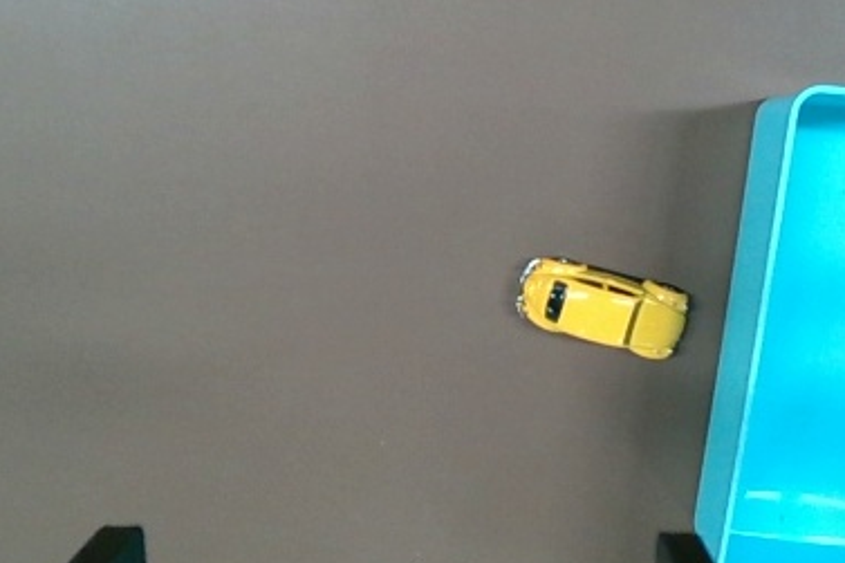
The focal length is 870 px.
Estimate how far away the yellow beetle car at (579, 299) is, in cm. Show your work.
True size ≈ 10.7 cm
Edge pixels: (521, 284), (683, 328)
Size in the image = √((683 − 521)² + (328 − 284)²) = 168 px
Distance = focal length × true size / size in the image = 870 × 10.7 / 168 = 55.4 cm
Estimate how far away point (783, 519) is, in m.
0.597
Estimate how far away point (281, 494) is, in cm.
61.1
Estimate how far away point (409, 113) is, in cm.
55.3
